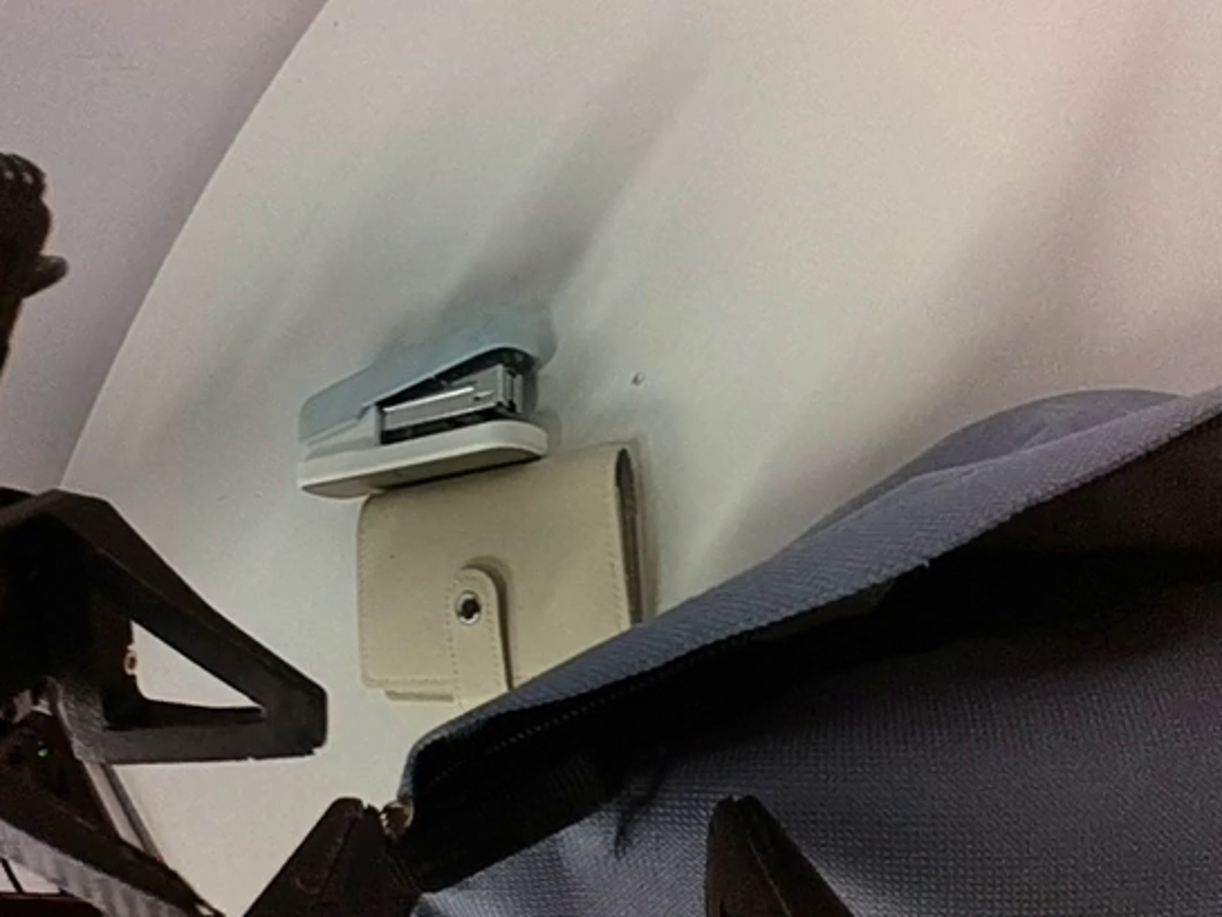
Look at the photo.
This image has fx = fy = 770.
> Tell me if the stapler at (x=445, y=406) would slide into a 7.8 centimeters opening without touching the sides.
yes
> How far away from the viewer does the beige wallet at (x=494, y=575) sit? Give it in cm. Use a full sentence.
From the lens, the beige wallet at (x=494, y=575) is about 24.3 centimeters away.
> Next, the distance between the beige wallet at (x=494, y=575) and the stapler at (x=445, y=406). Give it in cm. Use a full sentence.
Taking depth into account, the beige wallet at (x=494, y=575) and the stapler at (x=445, y=406) are 6.1 centimeters apart.
